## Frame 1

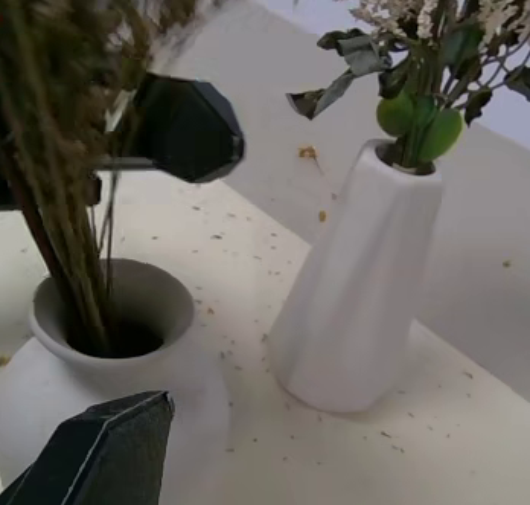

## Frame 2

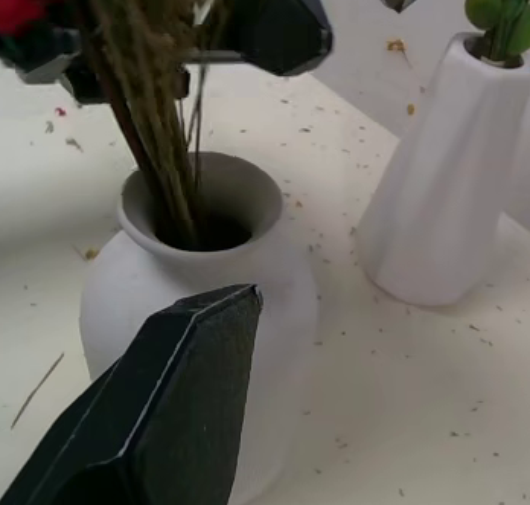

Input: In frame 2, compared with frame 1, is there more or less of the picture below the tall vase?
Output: more
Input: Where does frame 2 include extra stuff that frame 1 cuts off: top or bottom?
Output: bottom
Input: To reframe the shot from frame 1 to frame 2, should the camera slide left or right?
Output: left
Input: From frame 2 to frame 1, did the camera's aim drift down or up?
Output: up
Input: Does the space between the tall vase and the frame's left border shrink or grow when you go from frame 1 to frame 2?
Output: grow
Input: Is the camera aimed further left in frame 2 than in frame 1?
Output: yes
